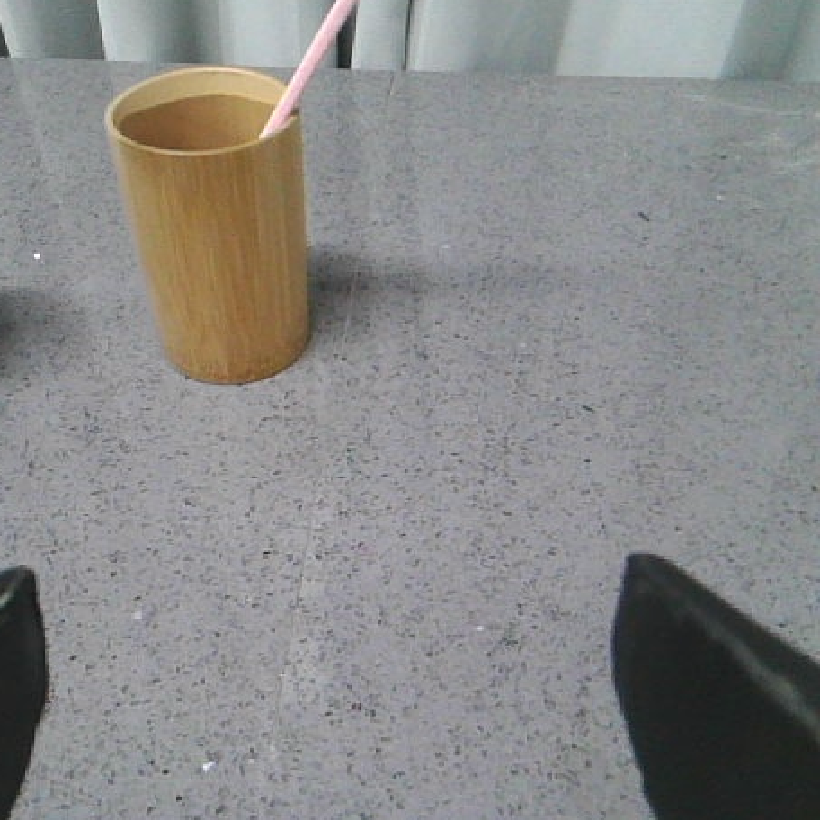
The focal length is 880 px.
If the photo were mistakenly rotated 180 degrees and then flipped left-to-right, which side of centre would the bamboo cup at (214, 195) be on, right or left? left
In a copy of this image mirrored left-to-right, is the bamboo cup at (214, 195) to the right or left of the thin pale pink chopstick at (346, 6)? right
